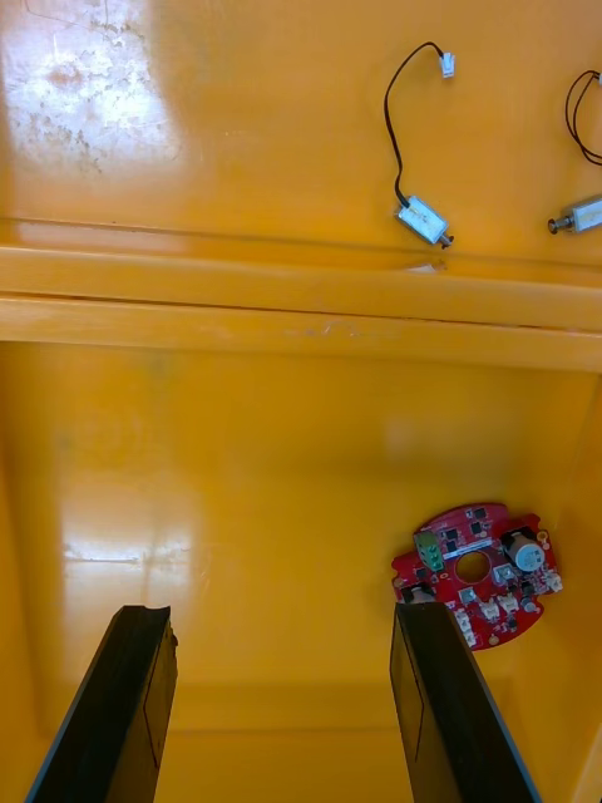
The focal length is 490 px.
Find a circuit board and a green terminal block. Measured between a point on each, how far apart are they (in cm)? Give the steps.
Circuit board: pixel (507, 579), depth ≈ 27.3 cm
Green terminal block: pixel (427, 545), depth ≈ 26.4 cm
Gap across the image ≈ 5.3 cm
Depth gap = 27.3 − 26.4 = 0.9 cm
Distance = √(gap across the image² + depth gap²) = √(5.3² + 0.9²) = 5.4 cm
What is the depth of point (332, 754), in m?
0.321
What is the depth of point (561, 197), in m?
0.220
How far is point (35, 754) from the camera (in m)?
0.302
